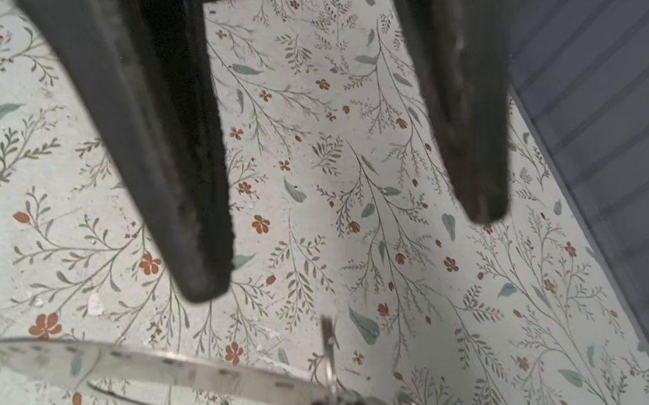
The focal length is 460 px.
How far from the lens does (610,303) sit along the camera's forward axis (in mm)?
547

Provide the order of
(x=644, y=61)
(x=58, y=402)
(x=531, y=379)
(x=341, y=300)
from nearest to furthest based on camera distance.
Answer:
(x=58, y=402)
(x=341, y=300)
(x=531, y=379)
(x=644, y=61)

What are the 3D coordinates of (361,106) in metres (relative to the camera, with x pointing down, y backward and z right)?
(-0.108, -0.540, 0.044)

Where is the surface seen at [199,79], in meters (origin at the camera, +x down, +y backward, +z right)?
(-0.022, -0.088, -0.024)

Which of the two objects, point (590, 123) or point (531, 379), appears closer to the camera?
point (531, 379)

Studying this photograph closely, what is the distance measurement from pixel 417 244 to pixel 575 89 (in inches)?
14.78

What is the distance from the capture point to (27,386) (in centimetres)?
29.4

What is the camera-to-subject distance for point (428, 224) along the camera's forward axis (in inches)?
19.31

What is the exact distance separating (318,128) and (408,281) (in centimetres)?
17.7

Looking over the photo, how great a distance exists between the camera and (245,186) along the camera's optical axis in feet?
1.391

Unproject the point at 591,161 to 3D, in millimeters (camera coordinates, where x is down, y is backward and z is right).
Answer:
(-55, -630, 373)

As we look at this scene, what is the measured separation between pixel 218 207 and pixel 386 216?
0.406m

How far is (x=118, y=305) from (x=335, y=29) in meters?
0.414

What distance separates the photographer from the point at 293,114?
0.492 metres

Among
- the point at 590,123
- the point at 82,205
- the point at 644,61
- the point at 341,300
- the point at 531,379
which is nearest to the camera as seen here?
the point at 82,205

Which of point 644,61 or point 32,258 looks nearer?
point 32,258

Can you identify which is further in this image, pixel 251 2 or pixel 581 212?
pixel 581 212

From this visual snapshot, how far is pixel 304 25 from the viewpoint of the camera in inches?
22.56

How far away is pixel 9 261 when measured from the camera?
1.055 ft

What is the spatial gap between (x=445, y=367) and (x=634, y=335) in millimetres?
279

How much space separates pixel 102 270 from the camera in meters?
0.341

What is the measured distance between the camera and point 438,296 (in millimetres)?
450

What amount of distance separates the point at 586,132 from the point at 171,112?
699 mm
